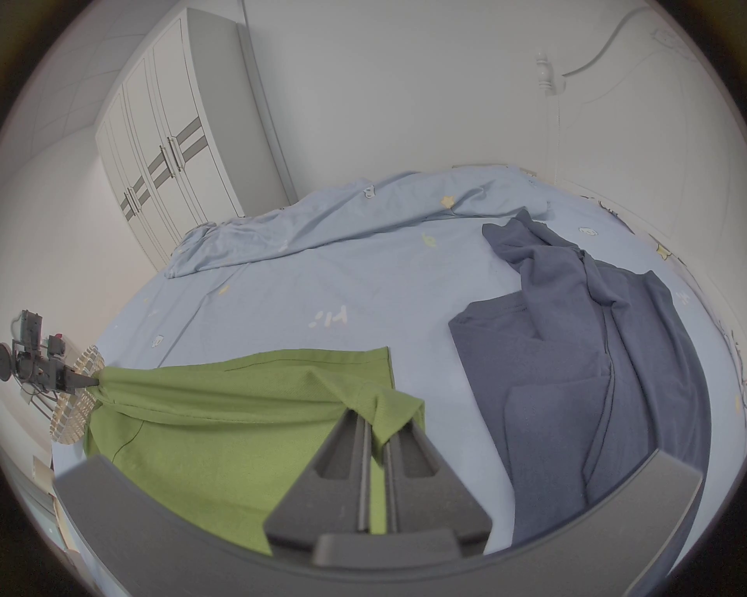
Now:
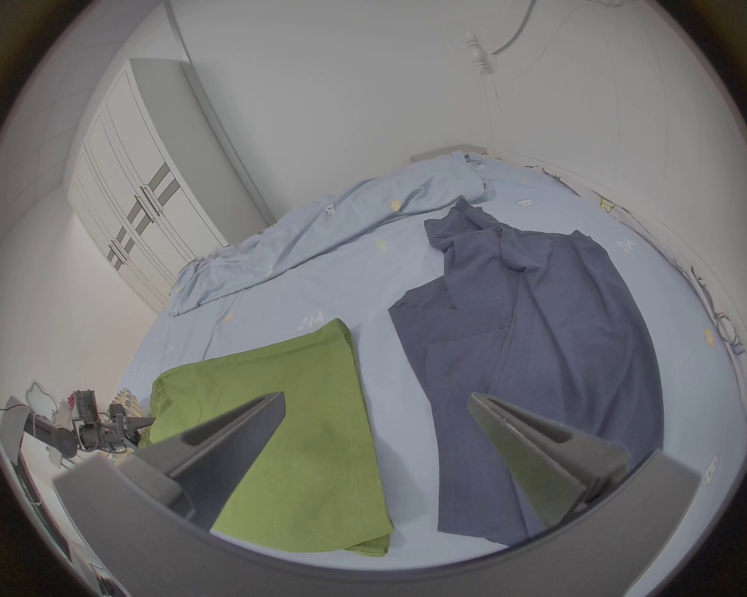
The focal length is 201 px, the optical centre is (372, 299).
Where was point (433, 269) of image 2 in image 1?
[502, 282]
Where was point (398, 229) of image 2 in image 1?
[449, 228]
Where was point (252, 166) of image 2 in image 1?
[287, 142]
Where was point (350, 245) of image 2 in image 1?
[388, 235]
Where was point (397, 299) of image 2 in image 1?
[458, 311]
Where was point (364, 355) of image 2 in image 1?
[408, 385]
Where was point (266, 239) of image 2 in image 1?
[287, 212]
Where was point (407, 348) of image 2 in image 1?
[476, 386]
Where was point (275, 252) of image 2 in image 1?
[295, 226]
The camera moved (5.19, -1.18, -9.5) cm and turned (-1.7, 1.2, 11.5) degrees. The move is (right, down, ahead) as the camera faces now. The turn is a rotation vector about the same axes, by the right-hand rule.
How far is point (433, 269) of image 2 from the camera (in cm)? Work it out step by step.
Match in image 1: (502, 282)
Lens distortion: too large to triangulate
Depth ≈ 33.2 cm
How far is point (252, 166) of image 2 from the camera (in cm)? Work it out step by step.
Match in image 1: (287, 142)
Lens distortion: too large to triangulate
Depth ≈ 117.1 cm
